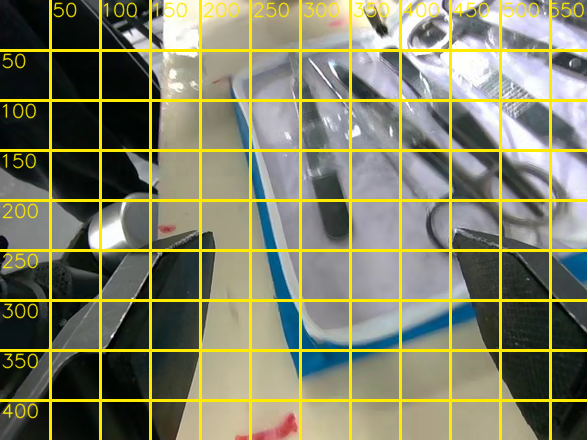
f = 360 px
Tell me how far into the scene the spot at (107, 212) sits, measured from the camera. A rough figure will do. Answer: About 35 centimeters.
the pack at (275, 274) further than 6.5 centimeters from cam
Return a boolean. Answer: True
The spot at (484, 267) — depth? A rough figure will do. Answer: About 9 centimeters.
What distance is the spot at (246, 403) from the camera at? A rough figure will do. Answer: About 11 centimeters.
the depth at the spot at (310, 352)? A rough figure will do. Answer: About 11 centimeters.
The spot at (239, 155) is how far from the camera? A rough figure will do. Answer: About 18 centimeters.
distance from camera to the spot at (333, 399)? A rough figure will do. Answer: About 11 centimeters.
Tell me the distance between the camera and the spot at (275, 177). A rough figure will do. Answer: About 16 centimeters.
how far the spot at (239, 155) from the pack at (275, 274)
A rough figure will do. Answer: About 7 centimeters.
